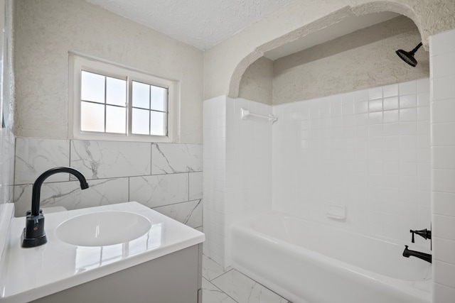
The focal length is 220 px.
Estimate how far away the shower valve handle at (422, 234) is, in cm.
153.0
